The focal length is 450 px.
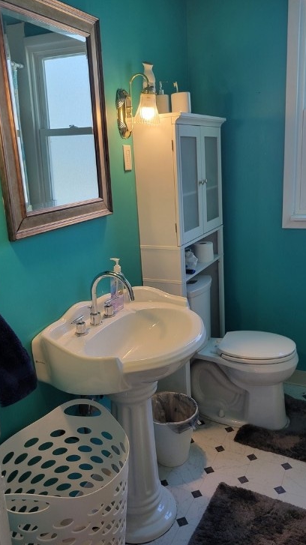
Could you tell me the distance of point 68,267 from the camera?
168cm

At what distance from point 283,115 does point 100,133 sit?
3.83ft

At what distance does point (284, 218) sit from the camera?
2555 mm

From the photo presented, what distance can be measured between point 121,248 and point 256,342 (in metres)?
0.88

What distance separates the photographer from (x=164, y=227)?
209cm

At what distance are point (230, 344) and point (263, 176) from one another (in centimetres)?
99

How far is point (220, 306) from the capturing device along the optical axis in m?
2.72

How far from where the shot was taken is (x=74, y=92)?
1.65m

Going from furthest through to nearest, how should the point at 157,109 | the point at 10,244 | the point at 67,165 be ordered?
1. the point at 157,109
2. the point at 67,165
3. the point at 10,244

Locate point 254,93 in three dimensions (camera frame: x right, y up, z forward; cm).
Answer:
(56, 100, 249)

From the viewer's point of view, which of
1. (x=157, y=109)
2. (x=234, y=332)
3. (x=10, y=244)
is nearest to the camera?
(x=10, y=244)

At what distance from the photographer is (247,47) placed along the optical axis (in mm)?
2443

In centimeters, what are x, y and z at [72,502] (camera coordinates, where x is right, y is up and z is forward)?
(-22, -62, 121)

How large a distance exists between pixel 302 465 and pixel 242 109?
1874mm

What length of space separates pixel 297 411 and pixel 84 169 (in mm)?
1664

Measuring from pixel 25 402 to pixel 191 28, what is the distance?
2203 millimetres

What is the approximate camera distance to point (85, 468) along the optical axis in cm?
160

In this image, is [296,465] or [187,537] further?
[296,465]

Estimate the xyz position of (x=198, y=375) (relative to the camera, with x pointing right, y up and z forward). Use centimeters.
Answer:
(24, -55, 241)

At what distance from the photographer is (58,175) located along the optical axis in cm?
160

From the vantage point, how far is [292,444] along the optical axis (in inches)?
83.8

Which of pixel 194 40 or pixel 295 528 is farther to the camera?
pixel 194 40

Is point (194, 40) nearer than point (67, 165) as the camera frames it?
No
